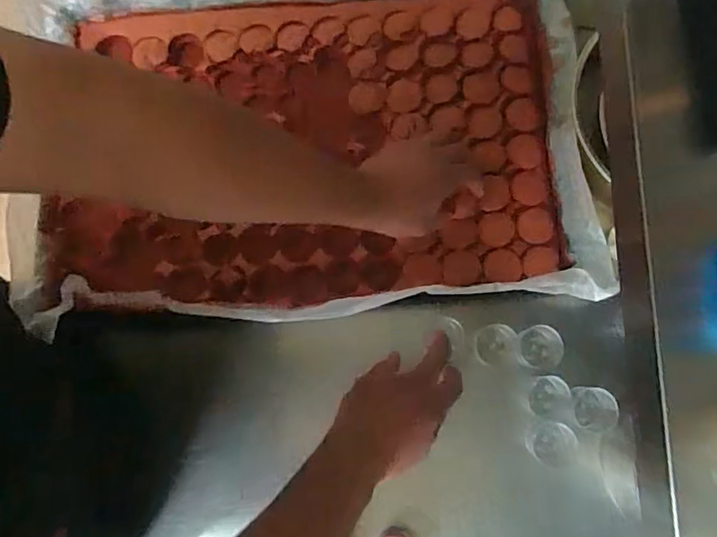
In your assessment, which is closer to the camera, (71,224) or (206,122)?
(206,122)

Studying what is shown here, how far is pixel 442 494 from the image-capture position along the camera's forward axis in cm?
61.9

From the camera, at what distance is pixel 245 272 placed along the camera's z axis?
2.099 ft

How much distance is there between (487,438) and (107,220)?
487mm

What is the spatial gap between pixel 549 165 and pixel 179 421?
0.496 meters

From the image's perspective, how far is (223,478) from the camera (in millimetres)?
638

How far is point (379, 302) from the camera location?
1.950ft

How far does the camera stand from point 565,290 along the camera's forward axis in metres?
0.580

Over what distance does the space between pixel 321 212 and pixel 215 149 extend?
0.435ft

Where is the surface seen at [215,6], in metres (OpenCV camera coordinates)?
(-0.175, -0.326, 0.693)

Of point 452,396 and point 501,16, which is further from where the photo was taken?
point 501,16

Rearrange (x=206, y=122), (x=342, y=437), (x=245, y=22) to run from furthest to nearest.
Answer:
1. (x=245, y=22)
2. (x=342, y=437)
3. (x=206, y=122)

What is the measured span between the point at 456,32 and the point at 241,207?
1.272 feet

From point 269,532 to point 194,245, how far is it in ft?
1.075

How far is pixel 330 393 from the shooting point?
0.660 metres

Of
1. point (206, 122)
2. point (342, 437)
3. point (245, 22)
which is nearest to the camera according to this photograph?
point (206, 122)

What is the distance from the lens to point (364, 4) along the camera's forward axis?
0.674 meters

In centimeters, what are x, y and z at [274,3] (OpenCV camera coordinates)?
(-10.2, -32.9, 68.7)

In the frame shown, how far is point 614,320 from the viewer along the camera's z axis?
64.4 centimetres

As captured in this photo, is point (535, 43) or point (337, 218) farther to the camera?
point (535, 43)

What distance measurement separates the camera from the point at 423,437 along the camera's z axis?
1.665 feet

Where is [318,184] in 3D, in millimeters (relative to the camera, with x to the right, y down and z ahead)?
(-33, -75, 496)

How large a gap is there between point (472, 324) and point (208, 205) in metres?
0.357
